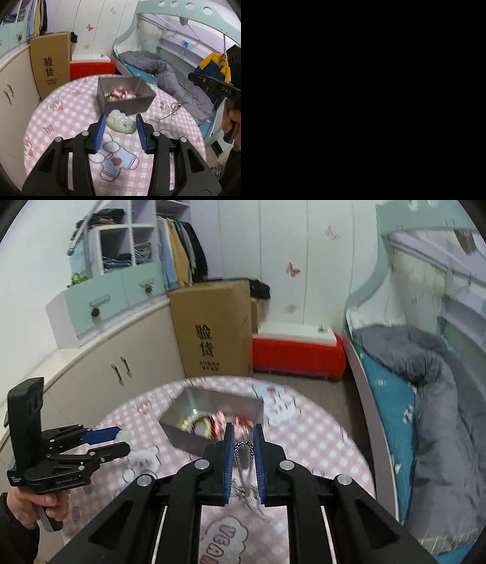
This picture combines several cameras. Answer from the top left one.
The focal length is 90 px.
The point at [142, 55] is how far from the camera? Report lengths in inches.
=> 59.6 inches
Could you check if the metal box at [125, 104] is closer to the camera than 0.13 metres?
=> No
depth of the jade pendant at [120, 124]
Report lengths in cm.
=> 11.8 centimetres
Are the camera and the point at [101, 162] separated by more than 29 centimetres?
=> No
